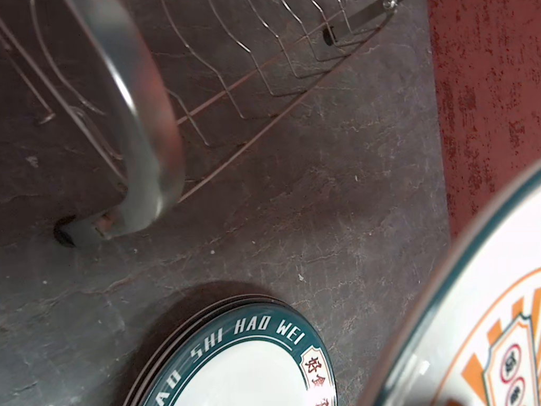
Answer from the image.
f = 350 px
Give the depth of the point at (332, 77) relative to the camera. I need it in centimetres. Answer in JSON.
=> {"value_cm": 39.7}
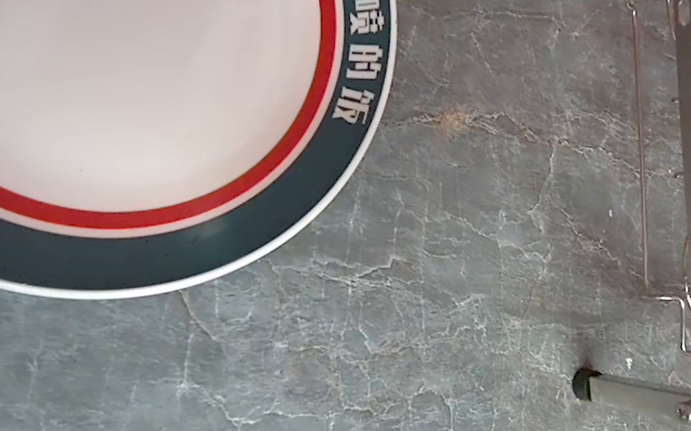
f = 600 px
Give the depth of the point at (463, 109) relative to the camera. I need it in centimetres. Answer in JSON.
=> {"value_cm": 30.0}
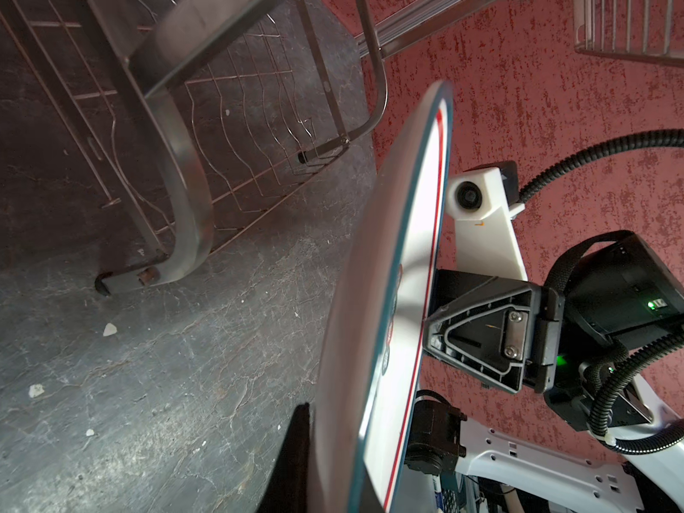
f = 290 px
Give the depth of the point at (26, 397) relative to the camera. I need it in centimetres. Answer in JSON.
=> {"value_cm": 15.8}
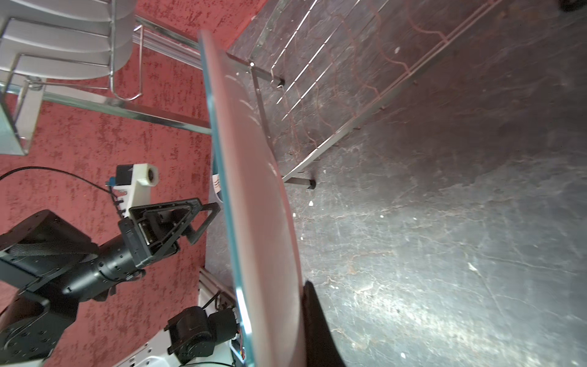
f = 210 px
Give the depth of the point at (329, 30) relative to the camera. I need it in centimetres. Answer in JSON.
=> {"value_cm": 35.7}
